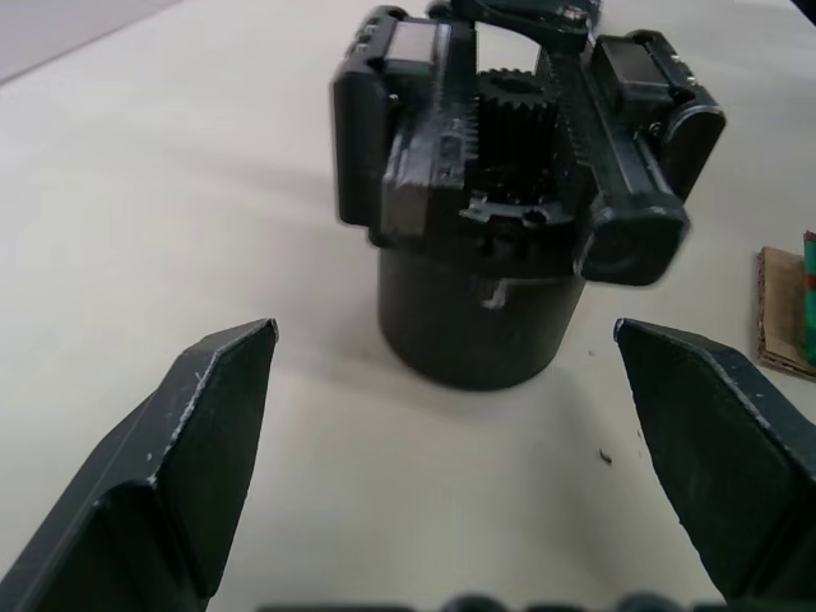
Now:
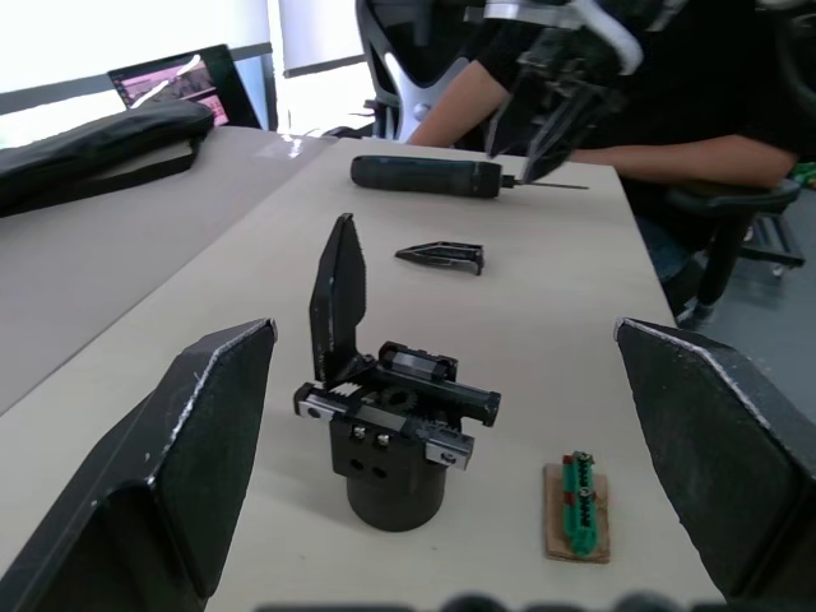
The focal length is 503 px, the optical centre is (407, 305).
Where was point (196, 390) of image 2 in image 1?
on the gripper
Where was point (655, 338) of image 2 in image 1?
on the gripper
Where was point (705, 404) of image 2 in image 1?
on the gripper
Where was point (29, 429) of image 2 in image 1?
out of view
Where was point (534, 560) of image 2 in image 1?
hidden
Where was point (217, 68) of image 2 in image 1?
out of view
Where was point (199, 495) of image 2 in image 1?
on the gripper
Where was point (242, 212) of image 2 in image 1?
out of view
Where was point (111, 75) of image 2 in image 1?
out of view
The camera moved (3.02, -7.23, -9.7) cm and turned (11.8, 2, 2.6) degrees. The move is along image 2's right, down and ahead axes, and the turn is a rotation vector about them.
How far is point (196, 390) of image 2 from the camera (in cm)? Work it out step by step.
Same point in image 1: it moves with the camera, so can't triangulate
Estimated depth ~ 6.8 cm
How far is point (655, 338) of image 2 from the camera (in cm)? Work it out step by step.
Same point in image 1: it moves with the camera, so can't triangulate
Estimated depth ~ 8.9 cm
